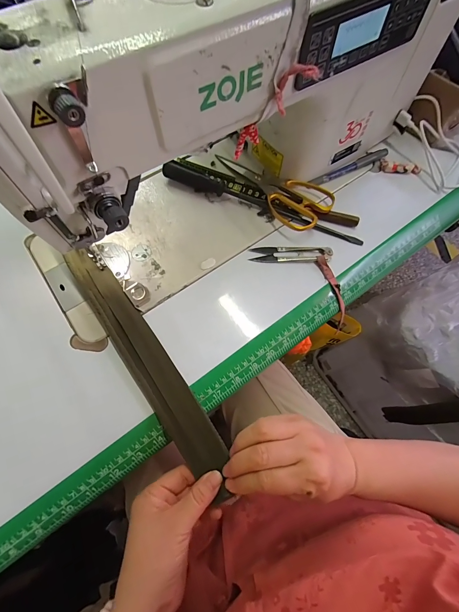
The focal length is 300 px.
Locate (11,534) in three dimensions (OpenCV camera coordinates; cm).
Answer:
(-19.8, 20.7, 26.8)

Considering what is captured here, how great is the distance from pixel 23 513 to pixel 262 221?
0.403m

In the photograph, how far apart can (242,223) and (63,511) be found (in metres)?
0.372

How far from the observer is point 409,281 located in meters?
1.208

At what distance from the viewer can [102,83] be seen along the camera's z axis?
0.619ft

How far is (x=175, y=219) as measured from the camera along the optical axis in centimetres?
39.5

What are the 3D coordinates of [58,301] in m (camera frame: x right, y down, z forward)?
(-0.201, -0.005, 0.347)

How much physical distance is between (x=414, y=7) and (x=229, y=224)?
0.879 ft

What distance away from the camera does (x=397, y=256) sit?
39.6cm

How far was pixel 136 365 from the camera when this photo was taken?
31.0 centimetres

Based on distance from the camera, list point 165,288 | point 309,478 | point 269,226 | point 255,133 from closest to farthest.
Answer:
point 309,478 → point 255,133 → point 165,288 → point 269,226

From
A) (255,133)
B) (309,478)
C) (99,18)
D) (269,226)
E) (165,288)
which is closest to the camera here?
(99,18)

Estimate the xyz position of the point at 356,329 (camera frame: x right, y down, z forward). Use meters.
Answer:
(0.277, 0.052, 0.645)

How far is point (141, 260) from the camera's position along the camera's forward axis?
0.371m

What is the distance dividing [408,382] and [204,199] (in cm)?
60.0

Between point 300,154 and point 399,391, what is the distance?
594 millimetres

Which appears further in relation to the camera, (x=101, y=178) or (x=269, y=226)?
(x=269, y=226)

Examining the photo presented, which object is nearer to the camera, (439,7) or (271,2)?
(271,2)

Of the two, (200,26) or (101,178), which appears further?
(101,178)

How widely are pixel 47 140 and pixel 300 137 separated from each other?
28.2 cm

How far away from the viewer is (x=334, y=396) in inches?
40.17

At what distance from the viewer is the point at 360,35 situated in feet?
0.873

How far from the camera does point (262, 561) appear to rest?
0.970 ft
